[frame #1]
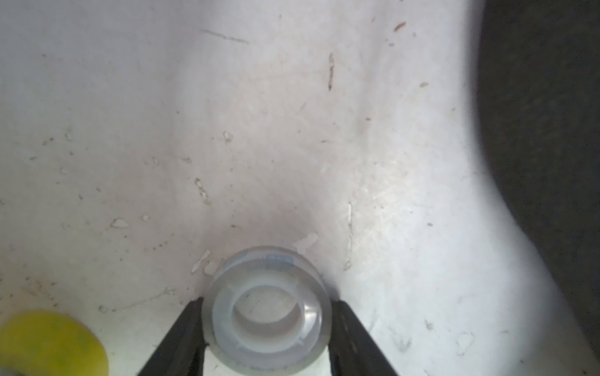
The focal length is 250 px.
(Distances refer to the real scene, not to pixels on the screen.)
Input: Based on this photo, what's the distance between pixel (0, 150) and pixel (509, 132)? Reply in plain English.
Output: From pixel (0, 150) to pixel (509, 132) it is 16.1 cm.
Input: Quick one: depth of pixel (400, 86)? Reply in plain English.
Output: From the lens, pixel (400, 86) is about 8.1 cm away.
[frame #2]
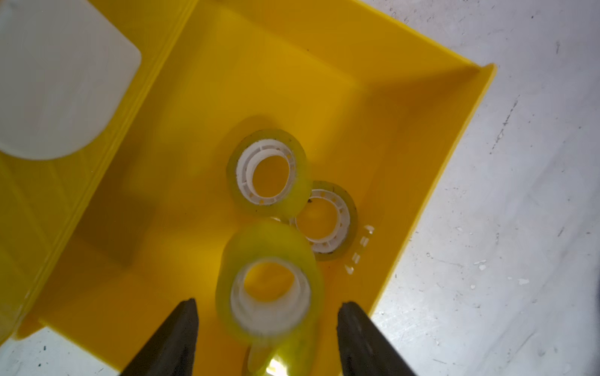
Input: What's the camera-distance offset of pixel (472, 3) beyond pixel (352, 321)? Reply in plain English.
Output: The depth offset of pixel (472, 3) relative to pixel (352, 321) is 16.8 cm.
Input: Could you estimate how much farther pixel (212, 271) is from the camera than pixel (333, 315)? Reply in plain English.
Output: Relative to the camera, pixel (212, 271) is deeper than pixel (333, 315) by 3.1 cm.
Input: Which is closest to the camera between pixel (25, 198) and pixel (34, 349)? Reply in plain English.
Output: Of pixel (25, 198) and pixel (34, 349), the shallower in depth is pixel (25, 198).
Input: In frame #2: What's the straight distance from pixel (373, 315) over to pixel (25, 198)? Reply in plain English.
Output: A string stretched from pixel (373, 315) to pixel (25, 198) would measure 25.5 cm.
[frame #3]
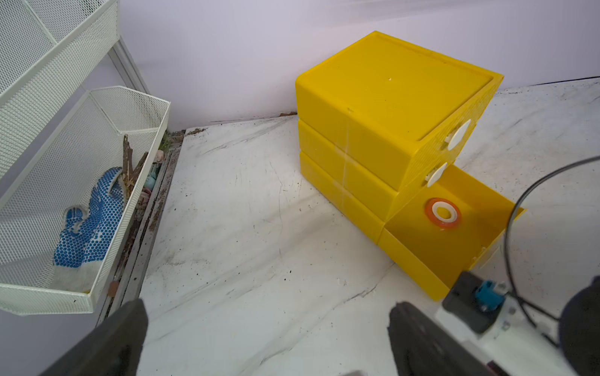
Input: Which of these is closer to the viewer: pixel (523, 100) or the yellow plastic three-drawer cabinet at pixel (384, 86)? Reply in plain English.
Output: Pixel (523, 100) and the yellow plastic three-drawer cabinet at pixel (384, 86) differ in depth, and the closer of them is the yellow plastic three-drawer cabinet at pixel (384, 86).
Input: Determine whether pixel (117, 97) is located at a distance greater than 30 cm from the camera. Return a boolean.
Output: True
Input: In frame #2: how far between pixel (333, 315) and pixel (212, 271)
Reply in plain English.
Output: As the crow flies, pixel (333, 315) to pixel (212, 271) is 8.0 cm.
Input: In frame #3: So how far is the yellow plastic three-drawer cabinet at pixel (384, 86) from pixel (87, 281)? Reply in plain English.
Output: The segment joining the yellow plastic three-drawer cabinet at pixel (384, 86) and pixel (87, 281) has a length of 45.4 cm.
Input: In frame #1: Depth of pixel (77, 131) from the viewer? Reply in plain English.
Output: Relative to the camera, pixel (77, 131) sits at a depth of 7.5 cm.
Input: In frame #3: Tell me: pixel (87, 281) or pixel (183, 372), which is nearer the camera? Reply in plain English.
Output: Measured from the camera, the closer of pixel (87, 281) and pixel (183, 372) is pixel (87, 281).
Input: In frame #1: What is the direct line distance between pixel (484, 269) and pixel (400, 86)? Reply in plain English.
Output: The straight-line distance between pixel (484, 269) and pixel (400, 86) is 7.0 cm.
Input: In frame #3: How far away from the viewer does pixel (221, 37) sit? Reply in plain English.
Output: Measured from the camera, pixel (221, 37) is 52.1 cm away.
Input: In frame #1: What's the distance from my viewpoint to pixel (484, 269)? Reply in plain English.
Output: The estimated depth of pixel (484, 269) from the camera is 10.2 cm.
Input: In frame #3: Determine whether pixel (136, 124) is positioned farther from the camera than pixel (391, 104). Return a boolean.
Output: True
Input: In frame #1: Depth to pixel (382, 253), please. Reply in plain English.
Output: Pixel (382, 253) has a depth from the camera of 9.7 cm.
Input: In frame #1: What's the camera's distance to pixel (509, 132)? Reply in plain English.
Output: The depth at pixel (509, 132) is 7.8 cm.
